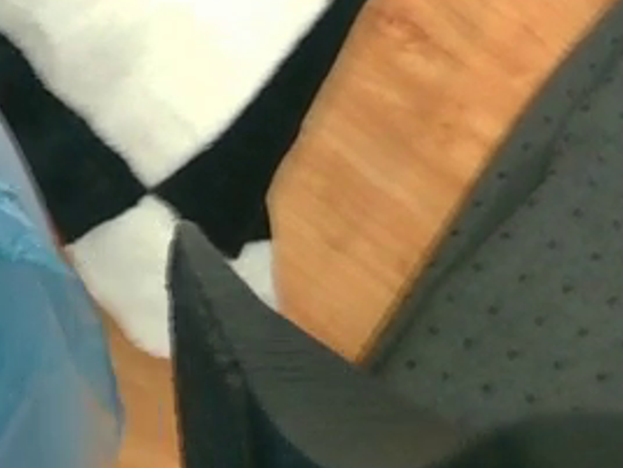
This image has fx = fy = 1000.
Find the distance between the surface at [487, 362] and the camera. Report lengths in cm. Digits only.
52.4

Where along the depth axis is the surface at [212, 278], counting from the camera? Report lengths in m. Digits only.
0.116

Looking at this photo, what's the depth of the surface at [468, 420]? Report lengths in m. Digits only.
0.517

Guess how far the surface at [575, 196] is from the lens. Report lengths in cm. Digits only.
53.6

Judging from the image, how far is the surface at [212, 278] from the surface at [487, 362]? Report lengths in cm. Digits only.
42.2

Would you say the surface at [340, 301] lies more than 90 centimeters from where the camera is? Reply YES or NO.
NO

